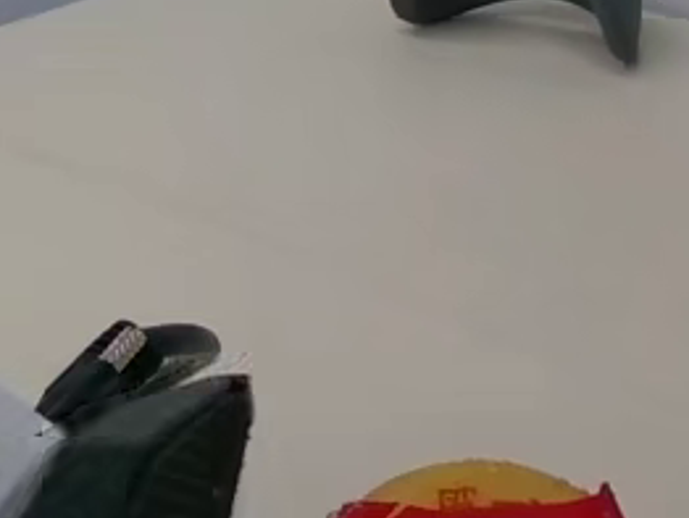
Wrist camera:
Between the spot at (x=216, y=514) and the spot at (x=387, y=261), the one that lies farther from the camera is the spot at (x=387, y=261).
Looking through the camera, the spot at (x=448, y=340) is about 396 millimeters away.
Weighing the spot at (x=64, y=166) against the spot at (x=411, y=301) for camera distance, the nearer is the spot at (x=411, y=301).
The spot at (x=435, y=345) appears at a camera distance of 393 millimeters.
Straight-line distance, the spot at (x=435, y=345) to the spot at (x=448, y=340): 6 millimeters.
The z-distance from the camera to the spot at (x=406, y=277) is 434 millimeters.
